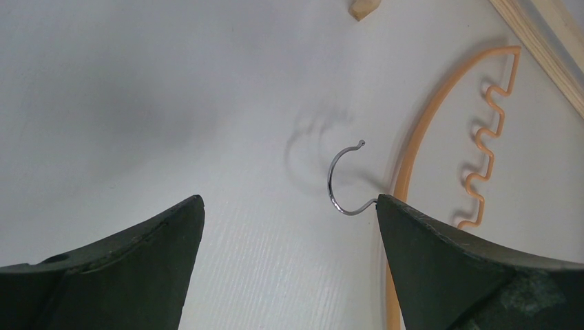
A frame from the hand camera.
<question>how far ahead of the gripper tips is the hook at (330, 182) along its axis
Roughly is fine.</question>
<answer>Approx. 5 centimetres</answer>
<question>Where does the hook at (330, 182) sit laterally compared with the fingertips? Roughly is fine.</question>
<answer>Right by 3 centimetres</answer>
